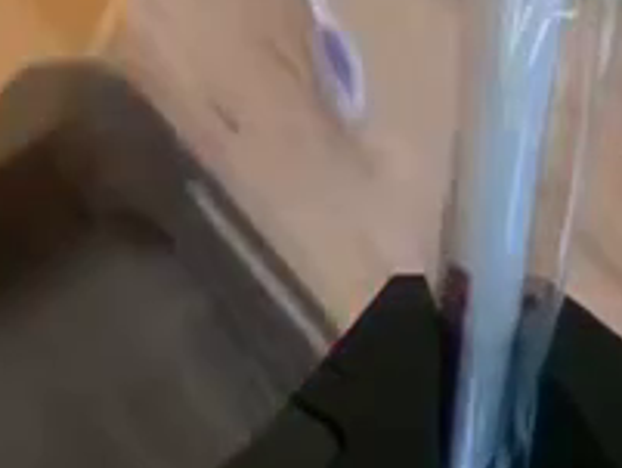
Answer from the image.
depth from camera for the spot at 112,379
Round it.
30 cm

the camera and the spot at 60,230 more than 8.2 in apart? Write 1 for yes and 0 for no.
1

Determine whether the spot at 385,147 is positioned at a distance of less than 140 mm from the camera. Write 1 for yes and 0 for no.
0

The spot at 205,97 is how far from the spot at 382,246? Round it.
7 cm

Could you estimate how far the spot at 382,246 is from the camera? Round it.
31 cm

